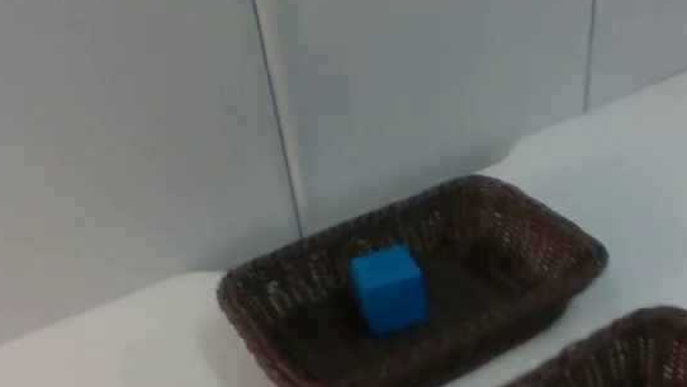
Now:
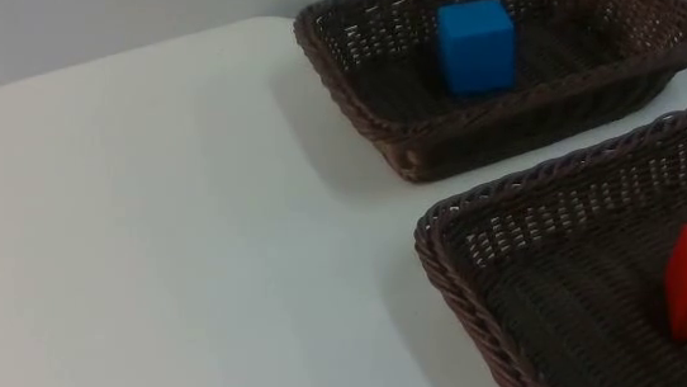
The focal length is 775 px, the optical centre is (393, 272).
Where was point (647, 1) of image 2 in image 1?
[537, 232]
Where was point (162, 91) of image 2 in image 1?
[92, 362]
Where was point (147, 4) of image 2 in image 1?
[74, 279]
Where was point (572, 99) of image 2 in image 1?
[482, 336]
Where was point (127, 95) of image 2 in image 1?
[57, 370]
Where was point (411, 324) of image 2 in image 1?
out of view
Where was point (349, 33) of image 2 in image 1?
[270, 290]
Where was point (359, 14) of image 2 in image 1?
[278, 271]
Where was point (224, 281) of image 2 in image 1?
out of view
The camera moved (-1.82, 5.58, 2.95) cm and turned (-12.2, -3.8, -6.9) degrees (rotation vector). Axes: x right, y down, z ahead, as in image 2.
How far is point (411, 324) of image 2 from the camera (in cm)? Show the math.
Same point in image 1: out of view, so can't triangulate
Depth: about 49.8 cm
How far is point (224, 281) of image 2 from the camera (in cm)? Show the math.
Same point in image 1: out of view, so can't triangulate
Depth: about 53.1 cm
